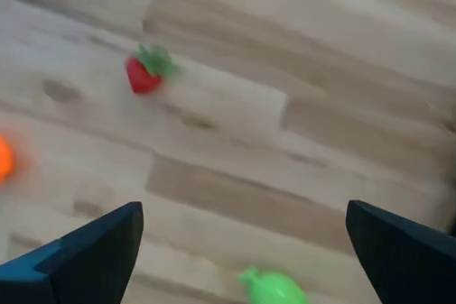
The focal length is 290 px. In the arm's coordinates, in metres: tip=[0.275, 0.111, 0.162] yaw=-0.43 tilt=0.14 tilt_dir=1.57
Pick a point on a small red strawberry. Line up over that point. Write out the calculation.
Small red strawberry: at (149, 66)
Spot straight below the gripper: (239, 141)
Gap right in the picture ≈ -0.080 m
Gap up in the picture ≈ 0.066 m
Picture right, in the arm's axes = (cos(yaw), sin(yaw)) = (cos(-0.43), sin(-0.43)) = (0.909, -0.417)
Picture up, in the arm's axes = (-sin(yaw), cos(yaw)) = (0.417, 0.909)
Move = gap right × picture right + gap up × picture up = -0.080 × (0.909, -0.417) + 0.066 × (0.417, 0.909) = (-0.045, 0.093) m
New position = tip + move = (0.275, 0.111) + (-0.045, 0.093) = (0.230, 0.204) m
Length of the move = √((-0.045)² + 0.093²) = 0.103 m
Lined up already (within 0.02 m)? 0.103 ≥ 0.02, so no
